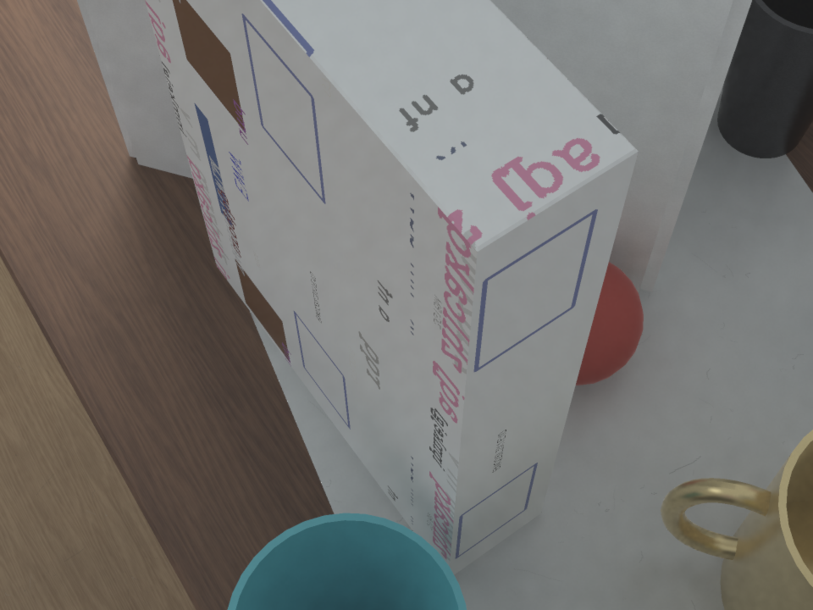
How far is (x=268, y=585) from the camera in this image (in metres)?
0.495

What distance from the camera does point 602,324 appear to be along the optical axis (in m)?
0.565

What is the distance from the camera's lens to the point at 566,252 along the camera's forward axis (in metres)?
0.351

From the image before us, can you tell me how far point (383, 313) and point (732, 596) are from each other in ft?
0.749

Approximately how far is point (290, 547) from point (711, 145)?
334mm

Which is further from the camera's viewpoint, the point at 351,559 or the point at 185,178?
the point at 185,178

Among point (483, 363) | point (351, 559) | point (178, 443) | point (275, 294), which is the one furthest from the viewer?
point (178, 443)

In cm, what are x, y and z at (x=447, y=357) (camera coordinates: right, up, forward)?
(1.3, -1.6, 38.4)

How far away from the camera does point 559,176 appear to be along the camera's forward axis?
0.324 m

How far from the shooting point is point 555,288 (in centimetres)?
36.7

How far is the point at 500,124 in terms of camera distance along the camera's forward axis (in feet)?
1.088

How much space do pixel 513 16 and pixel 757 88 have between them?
0.191m

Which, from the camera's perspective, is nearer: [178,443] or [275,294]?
[275,294]

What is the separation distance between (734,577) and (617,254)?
162 mm

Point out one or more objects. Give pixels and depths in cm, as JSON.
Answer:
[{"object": "mug", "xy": [762, 537], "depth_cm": 49.4}]

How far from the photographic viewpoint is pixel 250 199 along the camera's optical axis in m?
0.497

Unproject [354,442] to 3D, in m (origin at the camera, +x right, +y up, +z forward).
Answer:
(-0.024, -0.064, 0.580)

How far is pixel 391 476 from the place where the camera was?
0.549m
